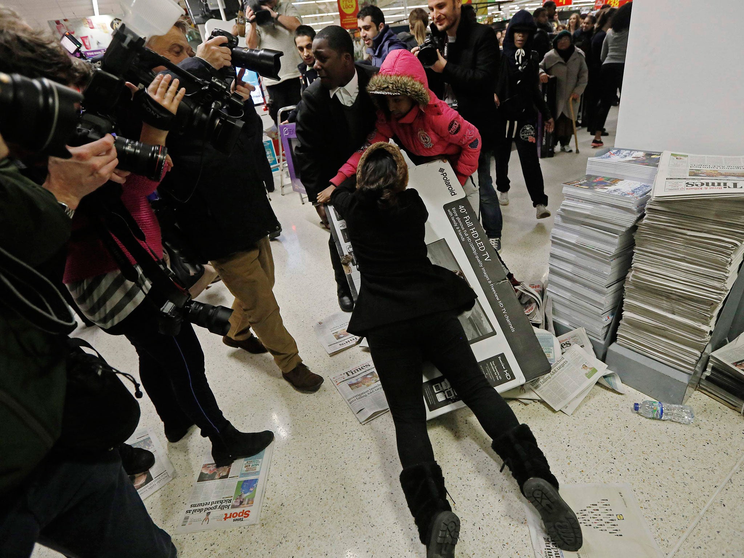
dist point (632, 433) to the black trousers at (407, 379)?
a. 1.62 m
b. 0.87 m
c. 0.47 m
d. 3.00 m
b
Relative to the camera, is point (542, 300) nearer than the photographer holding camera at (230, 219)?
a. No
b. Yes
a
What's the z-distance of the black boot at (538, 485) from the camera?
a. 0.83 m
b. 2.37 m
c. 1.41 m
c
Is the black trousers at (407, 379) out past 0.7 m from the camera?
a. No
b. Yes
b
What is the Euclidean distance between point (654, 108) and the black boot at (538, 485)?
a. 0.85 m
b. 4.41 m
c. 1.47 m
d. 2.55 m
c
